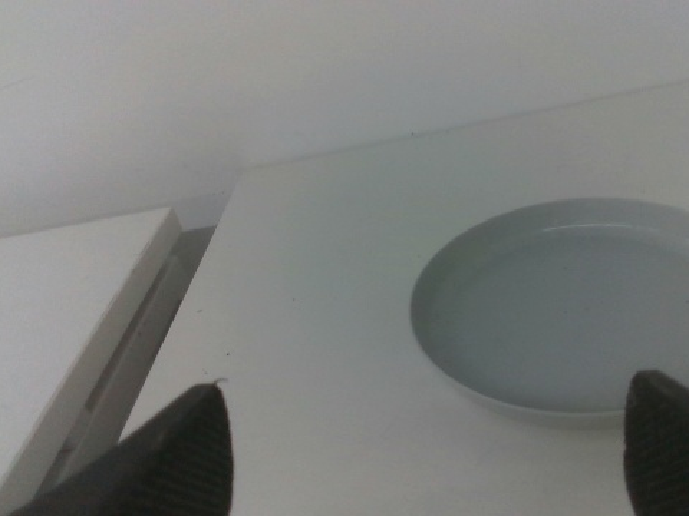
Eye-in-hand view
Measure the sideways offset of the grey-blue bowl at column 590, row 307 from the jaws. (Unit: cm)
9.9 centimeters right
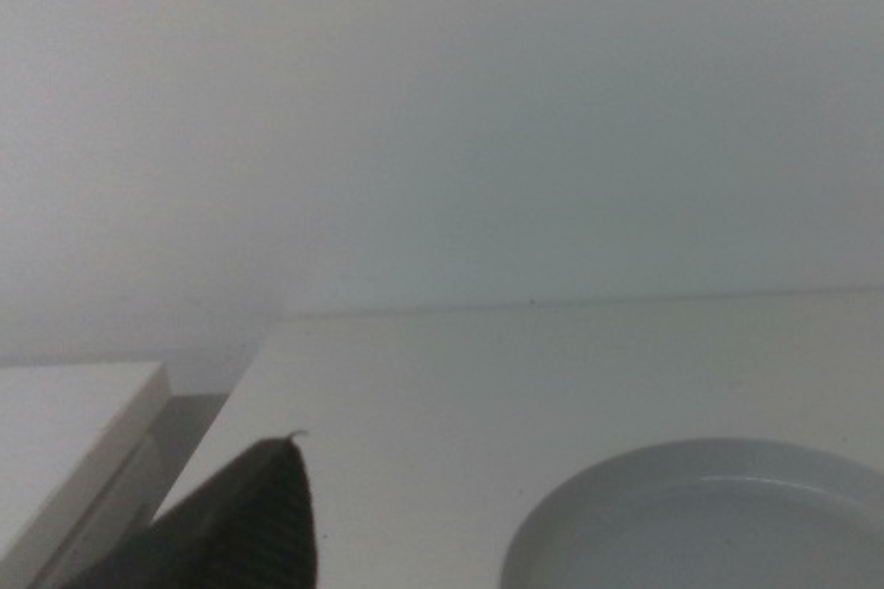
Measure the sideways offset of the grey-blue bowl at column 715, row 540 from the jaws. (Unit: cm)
5.7 centimeters right
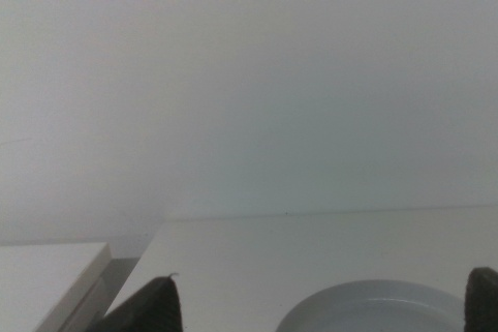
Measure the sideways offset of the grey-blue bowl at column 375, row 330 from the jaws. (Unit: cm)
5.7 centimeters right
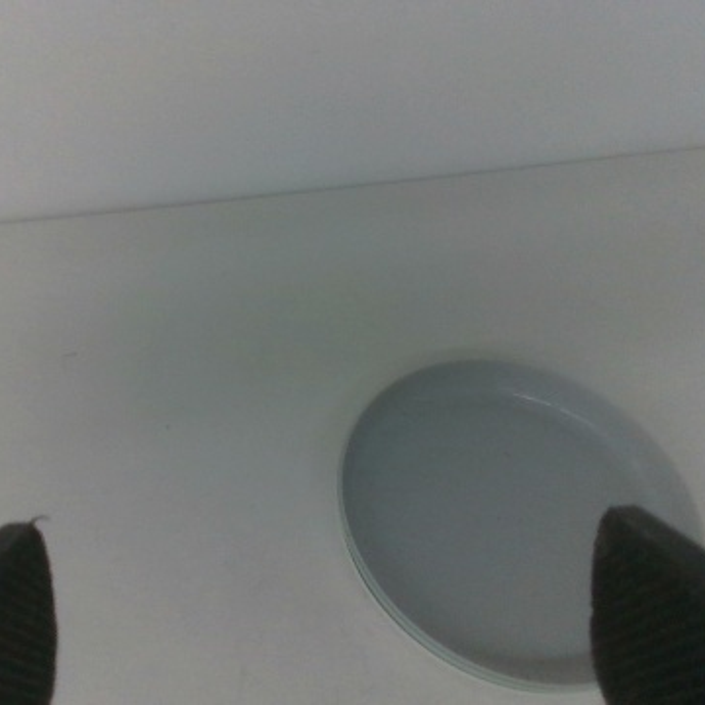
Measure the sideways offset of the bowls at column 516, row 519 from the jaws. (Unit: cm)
11.7 centimeters right
